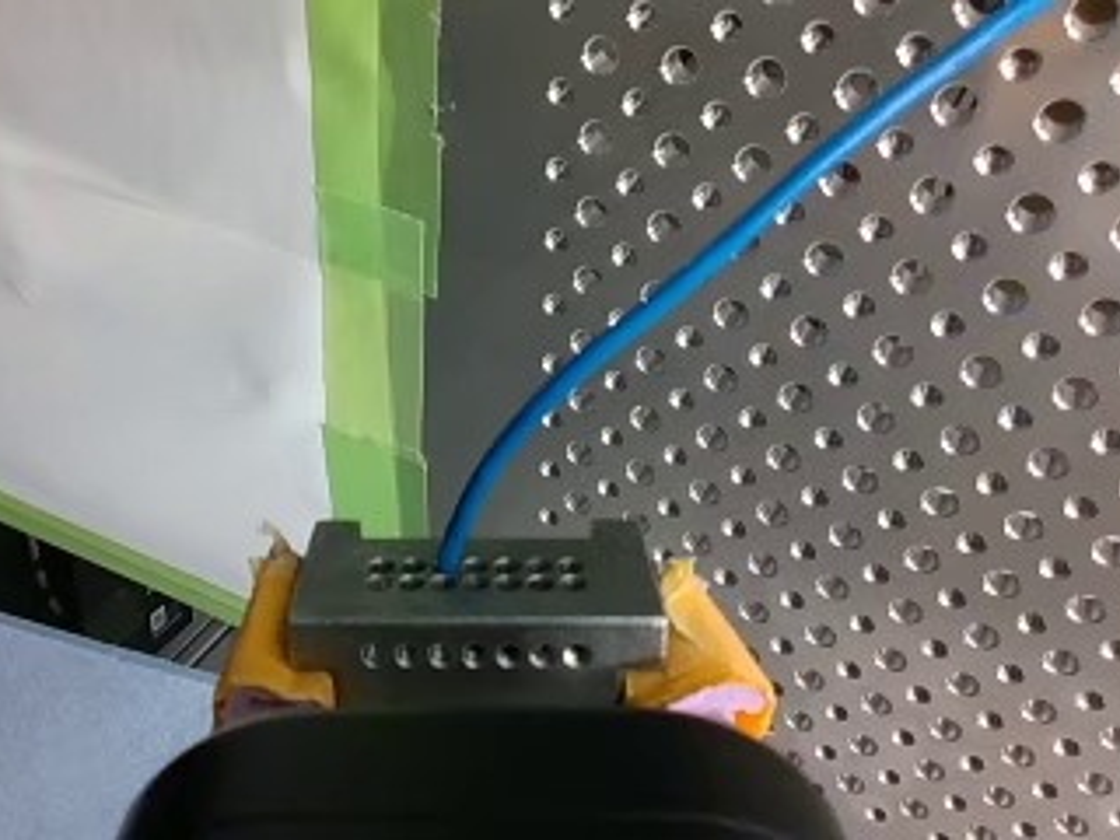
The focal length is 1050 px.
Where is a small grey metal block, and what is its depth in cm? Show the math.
Location: (526, 631)
Endpoints: (292, 614), (663, 614)
Size in pixels = 663 − 292 = 371 px
Real size ≈ 4.1 cm
Distance = focal length × real size ÷ size in pixels = 1050 × 4.1 ÷ 371 = 11.6 cm
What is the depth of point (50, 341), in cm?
46.5
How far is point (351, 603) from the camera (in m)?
0.12
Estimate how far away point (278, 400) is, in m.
0.39
